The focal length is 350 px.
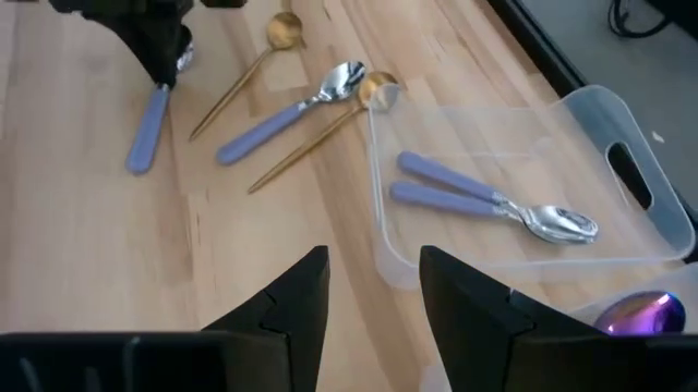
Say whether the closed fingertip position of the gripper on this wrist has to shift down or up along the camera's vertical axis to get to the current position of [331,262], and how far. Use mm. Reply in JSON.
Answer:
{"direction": "down", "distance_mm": 31}

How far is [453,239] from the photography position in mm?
286

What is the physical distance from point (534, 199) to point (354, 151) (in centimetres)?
16.4

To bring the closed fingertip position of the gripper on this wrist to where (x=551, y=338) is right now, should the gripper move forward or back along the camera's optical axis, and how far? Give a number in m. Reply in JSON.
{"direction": "back", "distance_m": 0.053}

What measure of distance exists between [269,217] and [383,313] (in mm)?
115

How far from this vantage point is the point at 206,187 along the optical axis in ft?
0.957

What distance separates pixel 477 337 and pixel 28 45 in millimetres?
475

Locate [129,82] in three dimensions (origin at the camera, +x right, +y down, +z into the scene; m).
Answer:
(-0.210, -0.112, 0.337)

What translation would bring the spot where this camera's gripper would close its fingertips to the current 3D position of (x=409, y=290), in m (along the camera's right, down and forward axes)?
(0.036, 0.051, 0.156)

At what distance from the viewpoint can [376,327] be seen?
25.1 centimetres

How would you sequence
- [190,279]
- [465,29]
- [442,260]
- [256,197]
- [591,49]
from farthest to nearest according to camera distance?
[591,49]
[465,29]
[256,197]
[190,279]
[442,260]

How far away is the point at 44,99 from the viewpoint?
32.0cm

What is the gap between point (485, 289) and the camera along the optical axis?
0.250 ft

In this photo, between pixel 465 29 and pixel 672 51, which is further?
pixel 672 51

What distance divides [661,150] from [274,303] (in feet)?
6.017

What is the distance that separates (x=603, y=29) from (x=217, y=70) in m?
2.044

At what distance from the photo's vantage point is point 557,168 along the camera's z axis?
0.327 m

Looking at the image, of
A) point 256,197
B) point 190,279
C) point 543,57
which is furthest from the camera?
point 543,57

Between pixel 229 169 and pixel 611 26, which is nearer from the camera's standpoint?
pixel 229 169

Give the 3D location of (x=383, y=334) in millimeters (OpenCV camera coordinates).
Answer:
(26, 97, 249)

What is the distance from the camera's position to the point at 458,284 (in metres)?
0.079

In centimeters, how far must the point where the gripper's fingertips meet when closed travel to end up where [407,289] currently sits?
16.7

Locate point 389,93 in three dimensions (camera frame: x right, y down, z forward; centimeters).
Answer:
(4.1, -10.1, 33.9)

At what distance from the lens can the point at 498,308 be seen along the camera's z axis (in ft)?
0.220

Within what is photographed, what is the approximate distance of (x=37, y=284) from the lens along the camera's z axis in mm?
247

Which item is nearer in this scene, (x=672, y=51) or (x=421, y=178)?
(x=421, y=178)

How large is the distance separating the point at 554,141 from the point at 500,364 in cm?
34.0
